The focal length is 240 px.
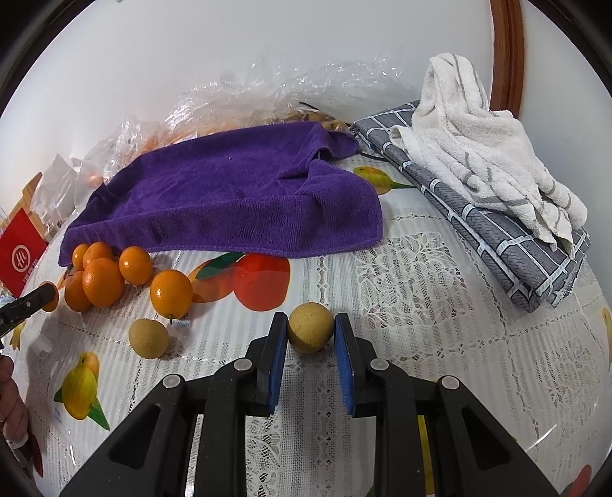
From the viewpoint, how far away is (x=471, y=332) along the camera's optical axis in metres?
0.117

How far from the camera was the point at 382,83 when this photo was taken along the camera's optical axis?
0.266 m

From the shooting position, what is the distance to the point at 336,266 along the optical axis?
0.531 ft

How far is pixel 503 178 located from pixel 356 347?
0.186 metres

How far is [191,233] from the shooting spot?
0.575 ft

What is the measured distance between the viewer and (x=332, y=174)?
170 millimetres

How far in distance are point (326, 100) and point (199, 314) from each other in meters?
0.349

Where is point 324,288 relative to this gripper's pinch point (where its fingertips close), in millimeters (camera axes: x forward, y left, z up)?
(22, -7, 18)

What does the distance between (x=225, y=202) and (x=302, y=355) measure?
11.8 cm

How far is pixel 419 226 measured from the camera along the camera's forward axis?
183 mm

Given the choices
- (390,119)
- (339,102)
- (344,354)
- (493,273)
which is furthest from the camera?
(339,102)

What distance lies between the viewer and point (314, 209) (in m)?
0.158

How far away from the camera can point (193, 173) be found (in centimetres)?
28.1

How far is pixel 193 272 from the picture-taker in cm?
16.9

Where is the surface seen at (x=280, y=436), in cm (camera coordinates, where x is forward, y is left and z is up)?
(9.1, 1.5, -8.7)

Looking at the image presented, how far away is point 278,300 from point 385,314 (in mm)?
67

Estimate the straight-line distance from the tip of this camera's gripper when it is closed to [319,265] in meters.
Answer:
0.048

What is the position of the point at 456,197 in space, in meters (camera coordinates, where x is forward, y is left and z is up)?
(0.166, -0.121, 0.052)

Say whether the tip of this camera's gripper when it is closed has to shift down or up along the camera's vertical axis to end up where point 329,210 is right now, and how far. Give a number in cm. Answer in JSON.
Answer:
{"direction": "up", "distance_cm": 7.1}

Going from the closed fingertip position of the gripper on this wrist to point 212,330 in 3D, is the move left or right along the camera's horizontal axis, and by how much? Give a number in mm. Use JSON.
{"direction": "left", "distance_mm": 64}

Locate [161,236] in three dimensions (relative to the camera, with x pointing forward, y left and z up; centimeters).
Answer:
(17.8, 13.3, 2.1)

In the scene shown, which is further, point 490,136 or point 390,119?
point 390,119

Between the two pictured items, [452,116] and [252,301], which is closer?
[252,301]

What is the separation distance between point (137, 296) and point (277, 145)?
0.256m

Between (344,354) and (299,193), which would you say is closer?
(344,354)

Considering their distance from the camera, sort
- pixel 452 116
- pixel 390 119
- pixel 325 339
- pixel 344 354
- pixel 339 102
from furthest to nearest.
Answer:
pixel 339 102 > pixel 390 119 > pixel 452 116 > pixel 325 339 > pixel 344 354

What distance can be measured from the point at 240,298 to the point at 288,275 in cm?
3.7
